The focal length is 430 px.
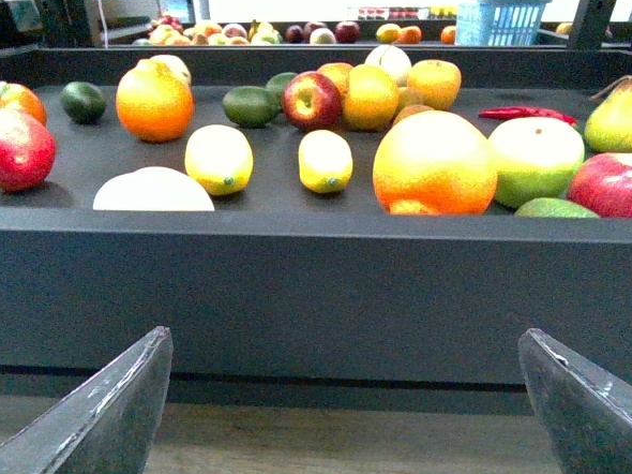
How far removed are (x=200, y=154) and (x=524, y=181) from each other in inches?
10.91

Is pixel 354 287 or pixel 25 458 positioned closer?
pixel 25 458

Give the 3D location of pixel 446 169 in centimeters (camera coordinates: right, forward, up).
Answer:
(8.7, 28.7, 4.4)

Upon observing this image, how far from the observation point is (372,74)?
1.903 ft

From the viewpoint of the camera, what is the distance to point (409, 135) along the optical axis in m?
0.31

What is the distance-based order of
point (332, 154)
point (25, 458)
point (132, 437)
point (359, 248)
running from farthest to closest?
point (332, 154), point (359, 248), point (132, 437), point (25, 458)

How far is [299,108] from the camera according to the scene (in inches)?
22.39

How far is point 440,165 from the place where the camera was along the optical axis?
11.30 inches

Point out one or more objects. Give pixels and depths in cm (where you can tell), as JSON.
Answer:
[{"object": "white round fruit", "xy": [154, 191]}, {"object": "large orange fruit", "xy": [435, 164], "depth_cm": 28.8}]

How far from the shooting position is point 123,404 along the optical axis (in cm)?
7.5

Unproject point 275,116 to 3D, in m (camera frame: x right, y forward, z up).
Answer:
(-0.058, 0.622, 0.175)

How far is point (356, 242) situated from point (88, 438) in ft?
0.47

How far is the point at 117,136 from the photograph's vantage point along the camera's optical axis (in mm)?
576

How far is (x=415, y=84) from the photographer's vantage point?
66.2 centimetres

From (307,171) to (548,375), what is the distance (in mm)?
329

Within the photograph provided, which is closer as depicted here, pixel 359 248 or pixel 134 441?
pixel 134 441

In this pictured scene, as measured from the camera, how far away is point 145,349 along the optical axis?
0.09 metres

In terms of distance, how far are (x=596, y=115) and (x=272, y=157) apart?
39.9 centimetres
